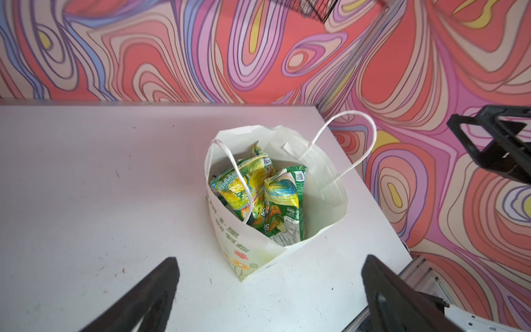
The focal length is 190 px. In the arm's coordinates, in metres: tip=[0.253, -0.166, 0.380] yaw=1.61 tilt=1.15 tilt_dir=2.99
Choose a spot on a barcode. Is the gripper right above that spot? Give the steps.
Barcode: at (299, 174)
Going straight down, the gripper lands at: (192, 304)
Offset right in the picture: about 0.129 m
Offset up in the picture: about 0.176 m
Picture right, in the arm's axes = (cos(yaw), sin(yaw)) = (cos(1.61), sin(1.61)) = (-0.039, 0.999)
Picture up, in the arm's axes = (-sin(yaw), cos(yaw)) = (-0.999, -0.039)
Move = offset right * picture right + offset up * picture up = 0.129 * (-0.039, 0.999) + 0.176 * (-0.999, -0.039) = (-0.181, 0.122) m
Goal = tip + move = (0.253, -0.166) + (-0.181, 0.122) = (0.072, -0.044) m
Length of the move = sqrt((-0.181)^2 + 0.122^2) = 0.218 m
Lined up (within 0.02 m)? 0.218 >= 0.02, so no
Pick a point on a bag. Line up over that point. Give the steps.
Bag: at (251, 251)
Going straight down, the gripper lands at: (192, 304)
Offset right in the picture: about 0.051 m
Offset up in the picture: about 0.050 m
Picture right, in the arm's axes = (cos(yaw), sin(yaw)) = (cos(1.61), sin(1.61)) = (-0.039, 0.999)
Picture up, in the arm's axes = (-sin(yaw), cos(yaw)) = (-0.999, -0.039)
Move = offset right * picture right + offset up * picture up = 0.051 * (-0.039, 0.999) + 0.050 * (-0.999, -0.039) = (-0.052, 0.049) m
Goal = tip + move = (0.253, -0.166) + (-0.052, 0.049) = (0.201, -0.117) m
Length of the move = sqrt((-0.052)^2 + 0.049^2) = 0.071 m
Lined up to begin with (within 0.02 m)? 0.071 >= 0.02, so no
